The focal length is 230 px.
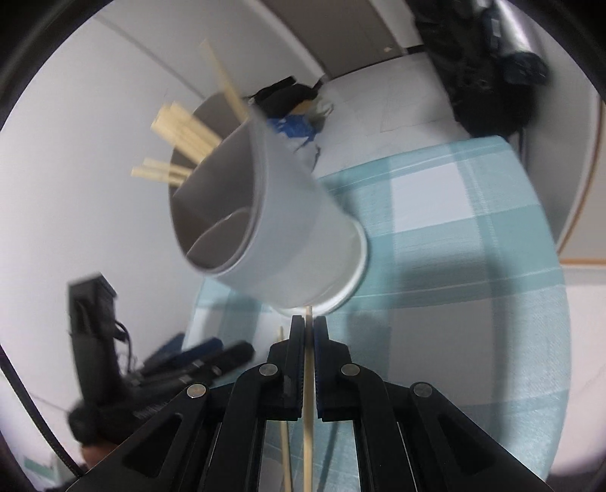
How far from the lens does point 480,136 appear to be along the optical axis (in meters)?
0.30

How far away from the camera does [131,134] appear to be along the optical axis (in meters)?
0.71

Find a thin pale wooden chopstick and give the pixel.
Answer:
(307, 397)

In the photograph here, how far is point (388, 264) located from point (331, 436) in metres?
0.14

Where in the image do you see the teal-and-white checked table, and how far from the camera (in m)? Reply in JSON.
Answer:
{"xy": [473, 265], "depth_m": 0.138}

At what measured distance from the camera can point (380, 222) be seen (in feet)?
0.69

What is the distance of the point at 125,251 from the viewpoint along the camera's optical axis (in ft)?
2.51

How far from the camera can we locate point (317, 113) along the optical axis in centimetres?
136.0

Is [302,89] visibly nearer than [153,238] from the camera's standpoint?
No

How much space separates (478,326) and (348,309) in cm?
10.3

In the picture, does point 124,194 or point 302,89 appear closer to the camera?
point 124,194

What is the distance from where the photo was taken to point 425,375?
0.413 ft

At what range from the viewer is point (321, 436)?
141 mm

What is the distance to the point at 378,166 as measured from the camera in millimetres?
249

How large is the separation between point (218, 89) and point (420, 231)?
150.1 cm

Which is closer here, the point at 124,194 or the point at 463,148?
the point at 463,148

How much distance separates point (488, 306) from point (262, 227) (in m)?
0.15

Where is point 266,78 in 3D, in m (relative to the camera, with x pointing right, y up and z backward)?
(-0.329, 1.417, -1.358)

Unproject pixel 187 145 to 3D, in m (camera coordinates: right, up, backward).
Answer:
(-0.112, 0.108, -0.173)
